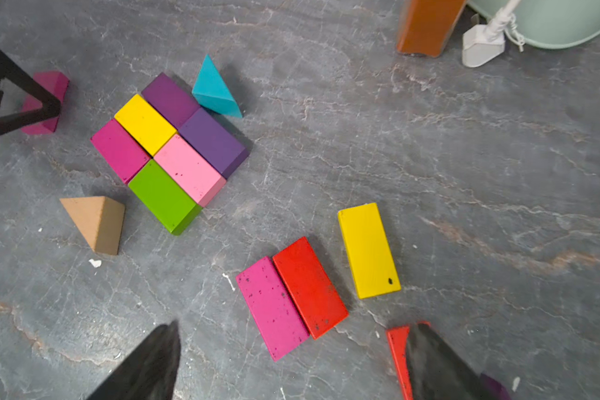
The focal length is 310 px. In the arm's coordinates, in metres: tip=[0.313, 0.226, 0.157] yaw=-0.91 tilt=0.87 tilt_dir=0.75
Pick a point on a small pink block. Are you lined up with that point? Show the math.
Small pink block: pixel (278, 320)
Spot straight below the gripper: (315, 321)
Offset right in the image ~ -0.026 m
Offset up in the image ~ 0.000 m
Image right, in the arm's axes = (cos(yaw), sin(yaw)) = (cos(-0.91), sin(-0.91)) = (0.614, -0.790)
Image up, in the arm's axes = (-sin(yaw), cos(yaw)) = (0.790, 0.614)
Move = offset right * image right + offset up * image up = -0.026 * (0.614, -0.790) + 0.000 * (0.790, 0.614) = (-0.016, 0.021) m
New position = tip + move = (0.313, 0.226) + (-0.016, 0.021) = (0.297, 0.247) m
Length of the move = sqrt((-0.016)**2 + 0.021**2) = 0.026 m
Lined up (within 0.02 m)? 0.026 >= 0.02, so no
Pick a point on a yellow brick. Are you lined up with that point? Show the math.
Yellow brick: pixel (371, 262)
Spot straight below the gripper: (315, 321)
Offset right in the image ~ 0.041 m
Offset up in the image ~ 0.036 m
Image right, in the arm's axes = (cos(yaw), sin(yaw)) = (cos(-0.91), sin(-0.91)) = (0.614, -0.790)
Image up, in the arm's axes = (-sin(yaw), cos(yaw)) = (0.790, 0.614)
Move = offset right * image right + offset up * image up = 0.041 * (0.614, -0.790) + 0.036 * (0.790, 0.614) = (0.054, -0.010) m
New position = tip + move = (0.313, 0.226) + (0.054, -0.010) = (0.367, 0.216) m
Length of the move = sqrt(0.054**2 + (-0.010)**2) = 0.055 m
Lined up (within 0.02 m)? 0.055 >= 0.02, so no
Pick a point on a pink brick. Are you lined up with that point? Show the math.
Pink brick: pixel (113, 141)
Spot straight below the gripper: (315, 321)
Offset right in the image ~ -0.179 m
Offset up in the image ~ 0.136 m
Image right, in the arm's axes = (cos(yaw), sin(yaw)) = (cos(-0.91), sin(-0.91)) = (0.614, -0.790)
Image up, in the arm's axes = (-sin(yaw), cos(yaw)) = (0.790, 0.614)
Move = offset right * image right + offset up * image up = -0.179 * (0.614, -0.790) + 0.136 * (0.790, 0.614) = (-0.002, 0.225) m
New position = tip + move = (0.313, 0.226) + (-0.002, 0.225) = (0.311, 0.451) m
Length of the move = sqrt((-0.002)**2 + 0.225**2) = 0.225 m
Lined up (within 0.02 m)? 0.225 >= 0.02, so no
